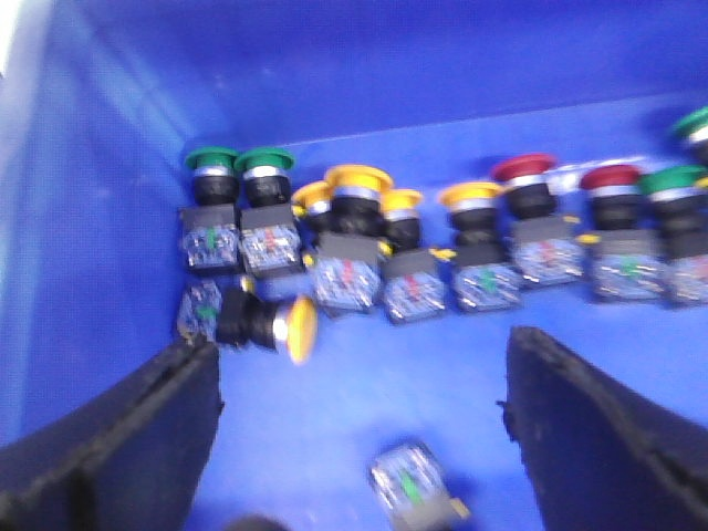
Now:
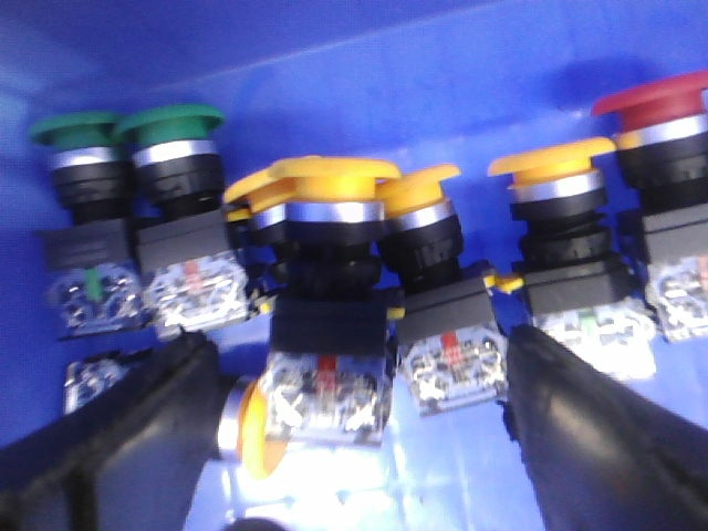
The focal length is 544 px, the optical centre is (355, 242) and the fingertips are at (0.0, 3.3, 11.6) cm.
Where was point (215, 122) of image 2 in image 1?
[288, 161]
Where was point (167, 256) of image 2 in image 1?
[256, 224]
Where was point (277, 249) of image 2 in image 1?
[317, 228]
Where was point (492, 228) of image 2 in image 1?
[435, 238]
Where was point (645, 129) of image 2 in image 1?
[517, 179]
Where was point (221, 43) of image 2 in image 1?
[299, 125]
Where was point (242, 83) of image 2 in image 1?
[303, 151]
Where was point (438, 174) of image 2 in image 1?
[410, 192]
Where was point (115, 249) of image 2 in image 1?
[226, 219]
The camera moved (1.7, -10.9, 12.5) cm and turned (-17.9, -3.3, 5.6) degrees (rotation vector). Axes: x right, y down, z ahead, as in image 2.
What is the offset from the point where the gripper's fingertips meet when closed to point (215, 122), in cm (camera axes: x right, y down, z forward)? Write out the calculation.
In image 1: (288, 161)
Lens distortion: small
Corrected for the turn = (288, 161) rotated by (17.9, 3.3, -5.6) degrees = (297, -20)
Disparity in y = -20 - 122 = -142 px
Pixels from centre = -20 - 242 = -262 px
Depth = (focal length * move down - pixels from centre * move ahead) / disparity = (544 * (-10.9) - (-262) * 12.5) / (-142) = (-5929.6 - (-3275)) / (-142) = -2654.6 / (-142) = 18.7 cm
Right of the camera = (x - centre x) * depth / focal length = (215 - 355) * 18.7 / 544 = -4.8 cm
Down from the camera = (y - centre y) * depth / focal length = (122 - 242) * 18.7 / 544 = -4.1 cm
From the fingertips = (right, down, depth) - fingertips = (-4.8, -4.1, 18.7) - (0.0, 3.3, 11.6) = (-4.8, -7.4, 7.1) cm
Would closing now pinch that exact spot? no
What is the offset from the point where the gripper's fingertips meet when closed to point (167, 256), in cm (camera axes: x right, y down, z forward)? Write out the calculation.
In image 1: (256, 224)
Lens distortion: small
Corrected for the turn = (256, 224) rotated by (17.9, 3.3, -5.6) degrees = (273, 56)
Disparity in y = 56 - 256 = -200 px
Pixels from centre = 56 - 242 = -186 px
Depth = (focal length * move down - pixels from centre * move ahead) / disparity = (544 * (-10.9) - (-186) * 12.5) / (-200) = (-5929.6 - (-2325)) / (-200) = -3604.6 / (-200) = 18.0 cm
Right of the camera = (x - centre x) * depth / focal length = (167 - 355) * 18.0 / 544 = -6.2 cm
Down from the camera = (y - centre y) * depth / focal length = (256 - 242) * 18.0 / 544 = 0.5 cm
From the fingertips = (right, down, depth) - fingertips = (-6.2, 0.5, 18.0) - (0.0, 3.3, 11.6) = (-6.2, -2.8, 6.4) cm
Would closing now pinch that exact spot? no
